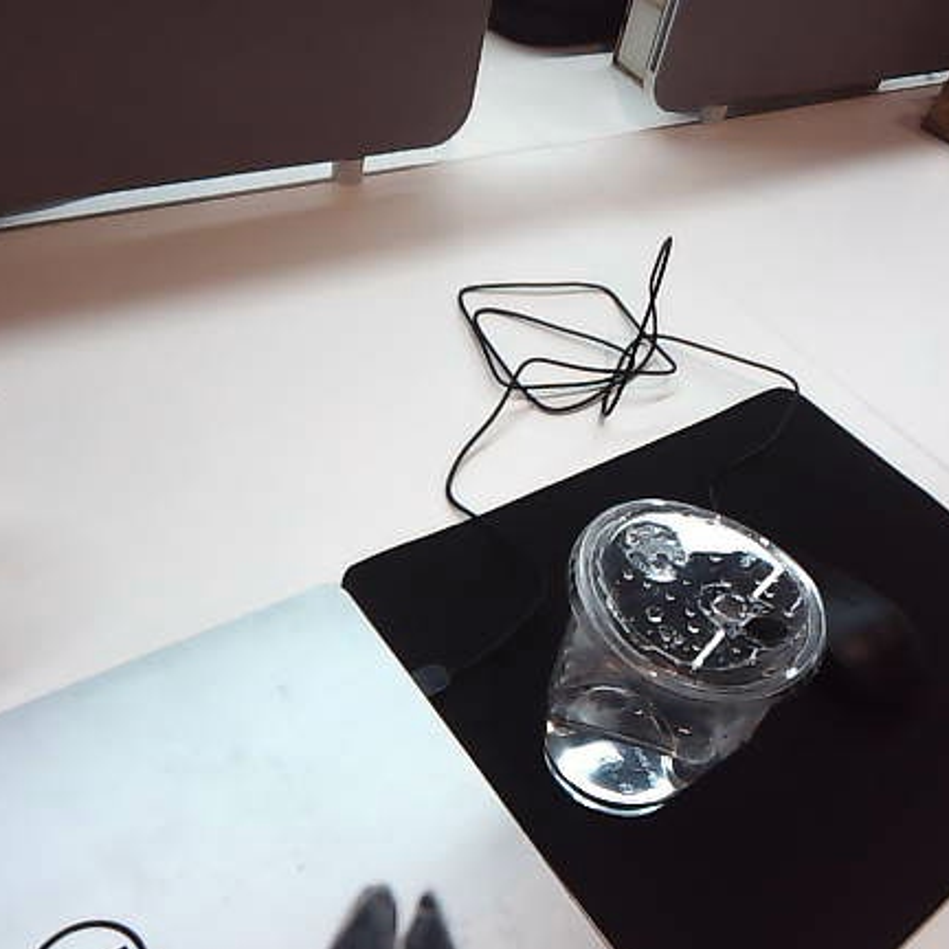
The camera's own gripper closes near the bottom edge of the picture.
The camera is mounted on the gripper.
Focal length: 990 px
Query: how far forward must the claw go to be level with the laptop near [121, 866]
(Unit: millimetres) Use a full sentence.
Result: Along the tool axis, the laptop near [121, 866] sits beyond the tool tip by 195 mm.
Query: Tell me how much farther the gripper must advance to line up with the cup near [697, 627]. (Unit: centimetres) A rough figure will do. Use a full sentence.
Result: Along the tool axis, the cup near [697, 627] sits beyond the tool tip by 23 cm.
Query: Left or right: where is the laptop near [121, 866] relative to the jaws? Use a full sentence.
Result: To grasp the laptop near [121, 866], the jaws have to slide left.
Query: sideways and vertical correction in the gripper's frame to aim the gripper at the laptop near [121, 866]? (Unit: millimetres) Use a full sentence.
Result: The in-plane displacement from the gripper axis to the laptop near [121, 866] amounts to 131 mm to the left and 206 mm down.
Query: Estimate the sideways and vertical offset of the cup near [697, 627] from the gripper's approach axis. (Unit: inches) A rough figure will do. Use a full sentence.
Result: To line the gripper up with the cup near [697, 627] in its own frame, it should move 3 in to the right and 5 in down.
